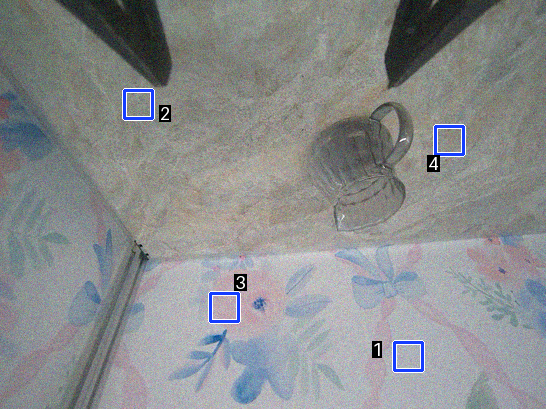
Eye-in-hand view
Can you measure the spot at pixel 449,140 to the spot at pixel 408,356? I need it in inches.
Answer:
~12.8 inches
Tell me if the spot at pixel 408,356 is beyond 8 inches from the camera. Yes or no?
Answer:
Yes
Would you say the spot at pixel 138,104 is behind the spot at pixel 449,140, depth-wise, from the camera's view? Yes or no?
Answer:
No
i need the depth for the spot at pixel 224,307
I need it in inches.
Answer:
~17.2 inches
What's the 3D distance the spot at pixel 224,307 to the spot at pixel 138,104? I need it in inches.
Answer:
~13.5 inches
